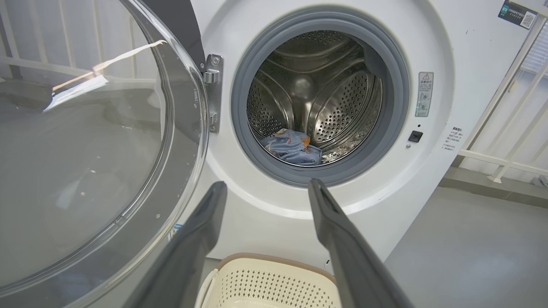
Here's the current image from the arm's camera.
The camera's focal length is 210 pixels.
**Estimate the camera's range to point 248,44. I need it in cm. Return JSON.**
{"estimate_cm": 34.8}

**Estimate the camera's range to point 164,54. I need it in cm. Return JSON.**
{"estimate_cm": 20.7}

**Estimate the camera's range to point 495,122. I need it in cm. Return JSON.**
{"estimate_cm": 117.0}

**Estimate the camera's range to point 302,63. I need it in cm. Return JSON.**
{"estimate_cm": 64.4}

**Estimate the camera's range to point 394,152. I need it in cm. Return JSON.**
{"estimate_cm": 43.2}

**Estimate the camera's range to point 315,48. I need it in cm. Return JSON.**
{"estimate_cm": 61.0}

